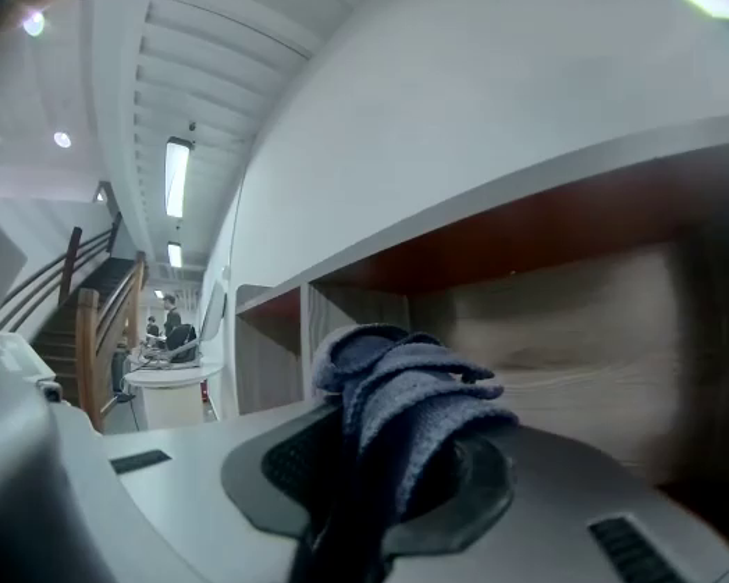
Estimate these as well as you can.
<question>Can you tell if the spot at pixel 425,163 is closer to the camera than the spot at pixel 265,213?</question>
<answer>yep</answer>
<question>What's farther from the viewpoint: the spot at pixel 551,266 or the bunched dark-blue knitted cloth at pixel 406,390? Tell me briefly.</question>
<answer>The farther one is the spot at pixel 551,266.</answer>
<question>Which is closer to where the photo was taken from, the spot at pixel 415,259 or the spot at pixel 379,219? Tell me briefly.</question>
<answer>That would be the spot at pixel 415,259.</answer>
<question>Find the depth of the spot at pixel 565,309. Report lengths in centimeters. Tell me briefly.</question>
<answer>Maybe 13.3 cm.</answer>
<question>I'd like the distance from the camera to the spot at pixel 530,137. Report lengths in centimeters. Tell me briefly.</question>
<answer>The camera is 15.5 cm from the spot at pixel 530,137.</answer>
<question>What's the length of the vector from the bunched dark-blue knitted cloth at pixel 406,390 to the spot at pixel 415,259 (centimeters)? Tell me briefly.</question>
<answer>Best guess: 7.8 cm.</answer>
